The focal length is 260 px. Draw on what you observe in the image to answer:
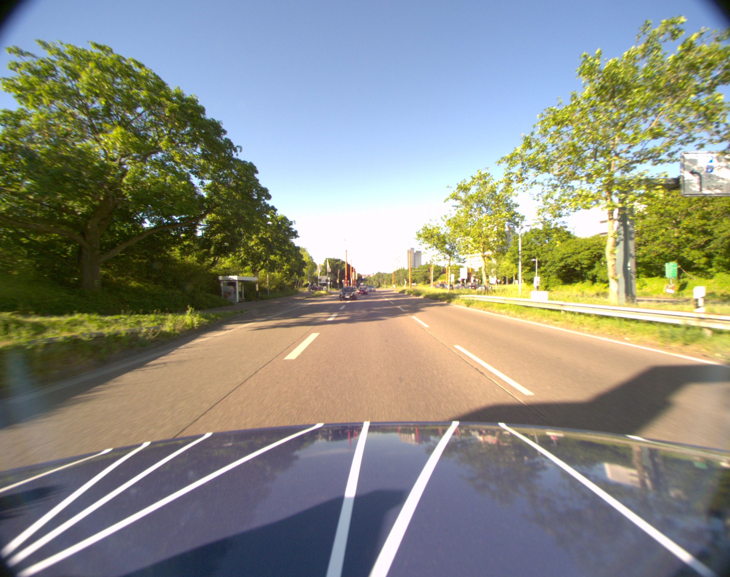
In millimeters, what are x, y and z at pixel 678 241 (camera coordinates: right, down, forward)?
(34249, -5167, 28466)

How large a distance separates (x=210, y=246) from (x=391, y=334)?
588 inches

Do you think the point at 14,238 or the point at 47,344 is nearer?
the point at 47,344

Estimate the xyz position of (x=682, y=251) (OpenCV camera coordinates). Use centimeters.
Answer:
(3474, -399, 2850)

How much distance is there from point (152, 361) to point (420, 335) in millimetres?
7376

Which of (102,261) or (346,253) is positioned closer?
(102,261)

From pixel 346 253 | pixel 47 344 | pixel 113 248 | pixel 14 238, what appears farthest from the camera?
pixel 346 253

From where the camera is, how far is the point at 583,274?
45.3m

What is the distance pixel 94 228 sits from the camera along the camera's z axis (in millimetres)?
11318

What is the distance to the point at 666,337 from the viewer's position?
5988mm

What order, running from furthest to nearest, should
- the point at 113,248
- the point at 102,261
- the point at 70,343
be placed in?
the point at 113,248 > the point at 102,261 > the point at 70,343

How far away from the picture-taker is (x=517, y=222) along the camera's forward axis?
780 inches

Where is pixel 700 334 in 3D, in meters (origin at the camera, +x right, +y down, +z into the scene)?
(7.11, 0.97, 5.50)

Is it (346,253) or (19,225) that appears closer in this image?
(19,225)

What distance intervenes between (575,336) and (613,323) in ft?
4.93

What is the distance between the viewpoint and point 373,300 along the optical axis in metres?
25.6

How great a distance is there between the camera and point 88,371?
17.9ft

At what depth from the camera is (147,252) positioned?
1437 centimetres

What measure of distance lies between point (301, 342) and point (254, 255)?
61.6 ft

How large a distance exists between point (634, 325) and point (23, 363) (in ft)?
44.7

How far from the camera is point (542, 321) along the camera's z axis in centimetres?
965

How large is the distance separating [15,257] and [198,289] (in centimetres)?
846

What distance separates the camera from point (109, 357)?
611cm
